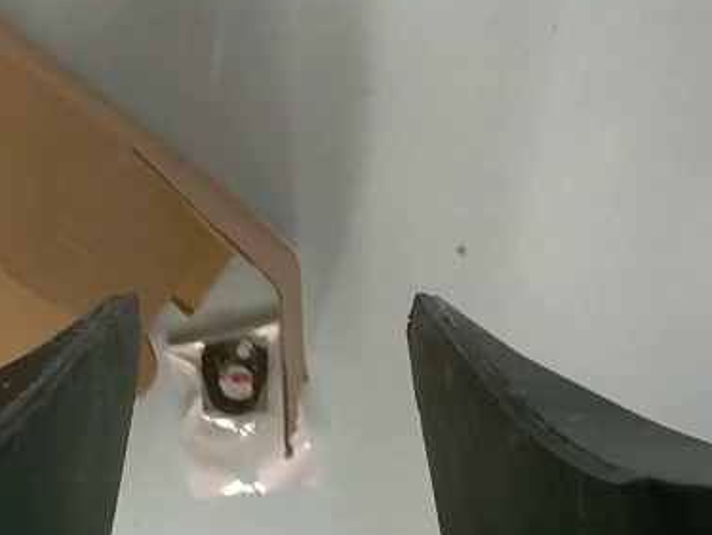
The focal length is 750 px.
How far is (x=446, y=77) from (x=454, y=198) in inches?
1.79

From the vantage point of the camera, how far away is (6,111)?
194mm

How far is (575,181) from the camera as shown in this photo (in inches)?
11.14

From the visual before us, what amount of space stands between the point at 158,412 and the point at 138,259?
0.126m

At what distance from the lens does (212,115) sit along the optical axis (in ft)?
0.927

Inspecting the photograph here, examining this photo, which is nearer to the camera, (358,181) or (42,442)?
(42,442)

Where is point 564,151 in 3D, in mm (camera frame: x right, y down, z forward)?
(76, -43, 281)

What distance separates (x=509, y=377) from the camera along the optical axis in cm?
10.2

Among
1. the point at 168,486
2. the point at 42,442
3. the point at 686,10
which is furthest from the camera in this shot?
the point at 168,486

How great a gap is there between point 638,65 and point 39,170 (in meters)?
0.210

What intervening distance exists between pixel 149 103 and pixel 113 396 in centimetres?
18.5

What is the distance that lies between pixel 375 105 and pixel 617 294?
11.5 cm

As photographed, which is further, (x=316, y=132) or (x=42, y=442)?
(x=316, y=132)

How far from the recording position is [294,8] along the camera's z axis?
0.275 m

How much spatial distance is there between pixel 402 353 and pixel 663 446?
0.217m

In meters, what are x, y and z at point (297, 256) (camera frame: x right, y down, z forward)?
(-0.023, -0.005, 0.291)

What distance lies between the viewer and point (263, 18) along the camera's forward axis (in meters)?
0.275

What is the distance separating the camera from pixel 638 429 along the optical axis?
87 millimetres

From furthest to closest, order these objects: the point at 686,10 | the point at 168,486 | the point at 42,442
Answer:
the point at 168,486, the point at 686,10, the point at 42,442

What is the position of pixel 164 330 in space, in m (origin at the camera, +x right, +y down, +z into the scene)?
(-0.078, 0.025, 0.298)

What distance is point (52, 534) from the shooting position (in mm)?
92

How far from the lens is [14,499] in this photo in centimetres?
7.9

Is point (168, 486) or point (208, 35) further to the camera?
point (168, 486)
